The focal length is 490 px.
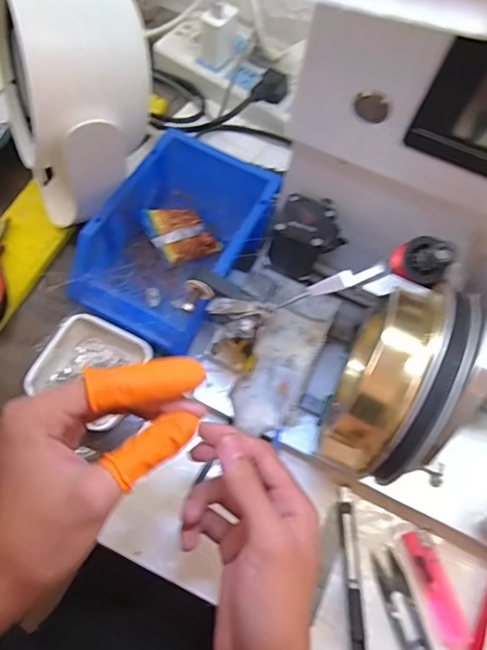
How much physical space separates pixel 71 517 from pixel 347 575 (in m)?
0.251

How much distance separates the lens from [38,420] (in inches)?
9.33

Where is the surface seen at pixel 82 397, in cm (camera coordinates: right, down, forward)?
(-8.0, 3.5, 24.4)

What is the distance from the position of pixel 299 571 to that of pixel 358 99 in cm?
25.5

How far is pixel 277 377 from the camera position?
16.79 inches

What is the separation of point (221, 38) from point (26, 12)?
10.90 inches

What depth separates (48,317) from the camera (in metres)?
0.455

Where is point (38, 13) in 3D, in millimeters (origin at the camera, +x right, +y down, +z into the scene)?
(-138, -209, 314)

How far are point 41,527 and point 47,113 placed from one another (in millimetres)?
275

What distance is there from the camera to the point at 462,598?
401 millimetres

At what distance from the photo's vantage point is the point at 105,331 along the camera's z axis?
1.454 ft

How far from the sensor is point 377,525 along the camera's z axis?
0.412 meters

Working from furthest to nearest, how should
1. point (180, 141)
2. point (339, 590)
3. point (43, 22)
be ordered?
point (180, 141) → point (339, 590) → point (43, 22)

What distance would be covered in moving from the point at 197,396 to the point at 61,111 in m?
0.246

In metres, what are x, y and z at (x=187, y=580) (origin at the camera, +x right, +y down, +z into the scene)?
(-0.043, 0.194, 0.389)

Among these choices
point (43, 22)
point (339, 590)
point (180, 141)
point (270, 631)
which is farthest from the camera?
point (180, 141)

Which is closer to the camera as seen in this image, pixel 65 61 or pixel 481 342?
pixel 481 342

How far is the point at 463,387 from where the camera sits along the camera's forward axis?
0.243 m

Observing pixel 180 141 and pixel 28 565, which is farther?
pixel 180 141

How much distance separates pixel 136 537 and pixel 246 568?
0.164m

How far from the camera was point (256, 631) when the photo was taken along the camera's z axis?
25.1 cm

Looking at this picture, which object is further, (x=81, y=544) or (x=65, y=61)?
(x=65, y=61)

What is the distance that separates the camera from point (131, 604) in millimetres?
456
